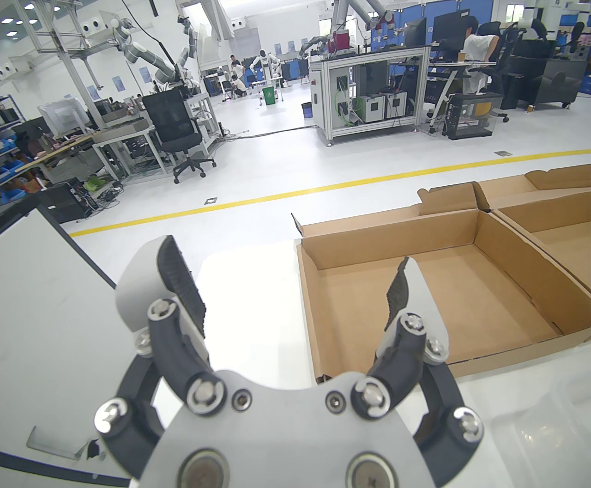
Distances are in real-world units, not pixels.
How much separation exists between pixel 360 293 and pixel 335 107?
2.986m

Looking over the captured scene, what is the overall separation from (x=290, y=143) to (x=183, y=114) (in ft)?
4.681

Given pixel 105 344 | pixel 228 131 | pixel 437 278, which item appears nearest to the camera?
pixel 437 278

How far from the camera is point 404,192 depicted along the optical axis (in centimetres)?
185.5

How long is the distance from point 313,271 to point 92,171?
4.290 m

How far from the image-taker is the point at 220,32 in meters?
4.112

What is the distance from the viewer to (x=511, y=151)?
210.4cm

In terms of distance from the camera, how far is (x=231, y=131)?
411.0cm

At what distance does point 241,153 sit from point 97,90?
2670mm

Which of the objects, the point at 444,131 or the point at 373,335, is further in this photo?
the point at 444,131

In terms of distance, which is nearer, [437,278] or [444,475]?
[444,475]

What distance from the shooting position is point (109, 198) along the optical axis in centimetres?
294.5

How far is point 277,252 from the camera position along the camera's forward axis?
474 millimetres

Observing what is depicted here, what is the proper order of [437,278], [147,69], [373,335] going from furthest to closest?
1. [147,69]
2. [437,278]
3. [373,335]

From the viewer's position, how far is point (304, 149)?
2929 mm

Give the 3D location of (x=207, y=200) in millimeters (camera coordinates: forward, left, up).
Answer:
(2330, 852, 487)

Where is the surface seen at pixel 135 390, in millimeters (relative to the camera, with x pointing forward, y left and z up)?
(67, 49, -46)

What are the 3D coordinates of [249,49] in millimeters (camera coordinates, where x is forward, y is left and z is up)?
(5320, 979, 4962)

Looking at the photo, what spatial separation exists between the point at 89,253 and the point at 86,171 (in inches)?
78.01

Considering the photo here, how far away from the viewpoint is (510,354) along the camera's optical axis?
213 millimetres

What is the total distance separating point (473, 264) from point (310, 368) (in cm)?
31.4

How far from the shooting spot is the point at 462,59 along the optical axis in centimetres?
211.1
